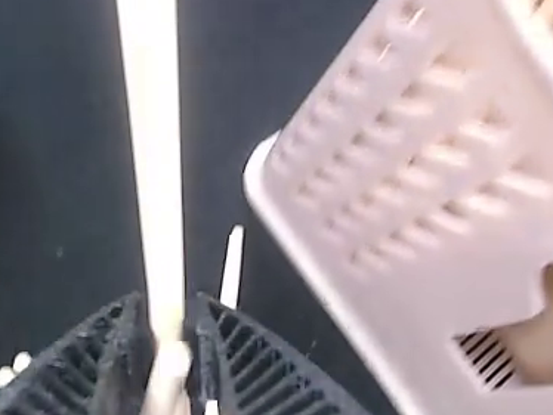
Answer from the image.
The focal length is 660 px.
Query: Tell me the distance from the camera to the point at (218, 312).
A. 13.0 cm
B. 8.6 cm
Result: A
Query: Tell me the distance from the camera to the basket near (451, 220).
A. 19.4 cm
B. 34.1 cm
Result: A
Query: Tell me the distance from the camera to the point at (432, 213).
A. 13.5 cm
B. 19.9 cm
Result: B
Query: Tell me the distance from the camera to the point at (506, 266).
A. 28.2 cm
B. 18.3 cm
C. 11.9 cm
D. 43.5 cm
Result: B
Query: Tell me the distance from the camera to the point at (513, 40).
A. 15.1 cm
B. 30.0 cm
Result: A
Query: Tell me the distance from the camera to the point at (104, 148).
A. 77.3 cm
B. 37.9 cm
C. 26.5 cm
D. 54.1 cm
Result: C
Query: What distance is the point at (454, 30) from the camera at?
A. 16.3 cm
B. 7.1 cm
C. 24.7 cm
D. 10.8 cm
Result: A
